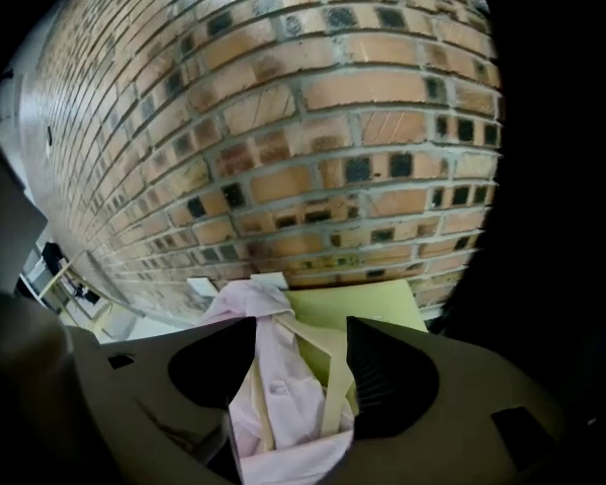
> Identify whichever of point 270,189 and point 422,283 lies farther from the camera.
Point 422,283.
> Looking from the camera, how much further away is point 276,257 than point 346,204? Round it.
9 cm.
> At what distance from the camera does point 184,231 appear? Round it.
33 cm.
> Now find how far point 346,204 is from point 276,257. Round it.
20 cm.
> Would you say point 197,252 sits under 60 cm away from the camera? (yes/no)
Yes.
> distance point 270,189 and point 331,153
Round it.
12 cm.
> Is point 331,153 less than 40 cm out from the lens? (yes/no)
Yes.
